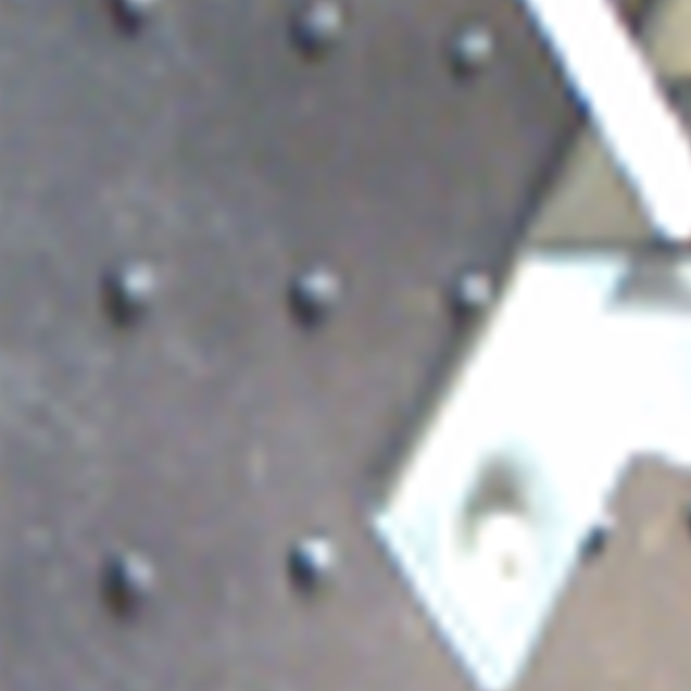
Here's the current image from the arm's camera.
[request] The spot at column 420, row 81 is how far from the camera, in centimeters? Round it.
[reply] 17 cm
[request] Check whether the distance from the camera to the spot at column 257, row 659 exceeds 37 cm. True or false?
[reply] false
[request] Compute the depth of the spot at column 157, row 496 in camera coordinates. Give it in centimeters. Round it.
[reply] 15 cm
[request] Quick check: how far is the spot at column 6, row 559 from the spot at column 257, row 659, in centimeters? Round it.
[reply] 3 cm
